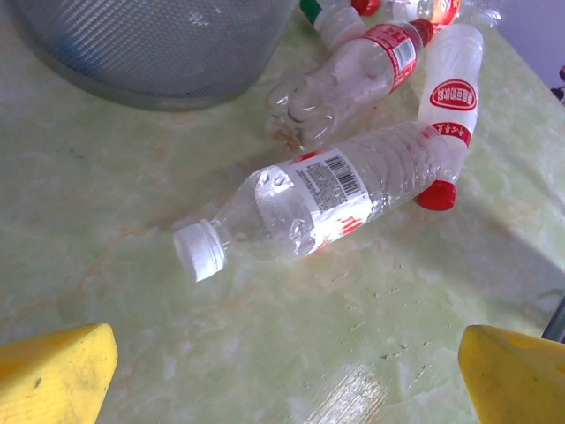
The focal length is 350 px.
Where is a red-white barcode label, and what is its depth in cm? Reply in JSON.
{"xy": [332, 189], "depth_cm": 21.8}
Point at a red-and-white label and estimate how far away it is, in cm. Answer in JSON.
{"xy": [389, 35], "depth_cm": 30.8}
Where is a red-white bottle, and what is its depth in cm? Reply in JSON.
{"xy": [450, 97], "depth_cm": 32.7}
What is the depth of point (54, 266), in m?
0.20
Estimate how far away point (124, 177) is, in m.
0.24
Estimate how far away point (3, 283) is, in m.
0.19
